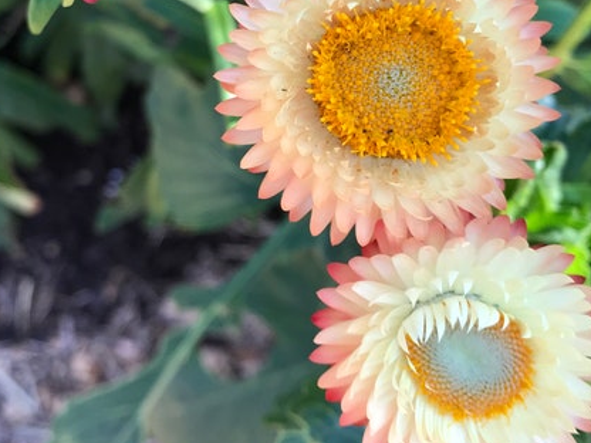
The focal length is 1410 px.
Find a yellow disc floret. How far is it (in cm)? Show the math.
Position in the image: (395, 81)
Endpoints: (311, 54), (475, 107)
Apparent size = sqrt((475 - 311)^2 + (107 - 54)^2) = 172 px
Real size: about 2.8 cm
Distance from the camera = focal length * real size / apparent size = 1410 * 2.8 / 172 = 23.0 cm
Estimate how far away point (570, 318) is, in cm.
22.4
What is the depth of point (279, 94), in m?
0.222
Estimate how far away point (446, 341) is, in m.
0.232
